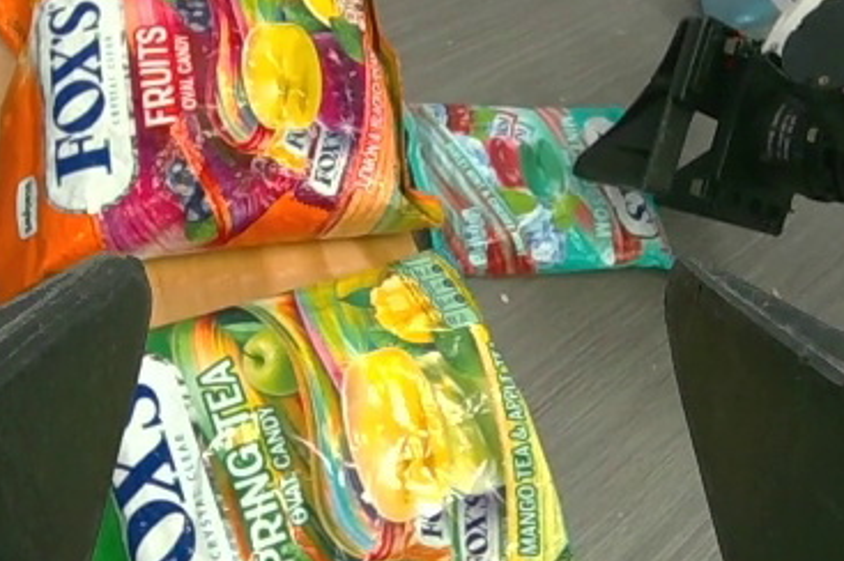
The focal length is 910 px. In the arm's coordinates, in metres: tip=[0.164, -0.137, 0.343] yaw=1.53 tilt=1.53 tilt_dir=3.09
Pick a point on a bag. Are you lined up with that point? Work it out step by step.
Bag: at (201, 102)
Spot straight below the gripper: (316, 516)
Error right in the image ≈ -0.051 m
Error up in the image ≈ 0.136 m
Image right, in the arm's axes = (cos(yaw), sin(yaw)) = (cos(1.53), sin(1.53)) = (0.041, 0.999)
Image up, in the arm's axes = (-sin(yaw), cos(yaw)) = (-0.999, 0.041)
Move = error right · image right + error up · image up = -0.051 · (0.041, 0.999) + 0.136 · (-0.999, 0.041) = (-0.138, -0.045) m
Target = tip + move = (0.164, -0.137) + (-0.138, -0.045) = (0.026, -0.182) m
Length of the move = √((-0.138)² + (-0.045)²) = 0.145 m
Lined up (within 0.02 m)? 0.145 ≥ 0.02, so no
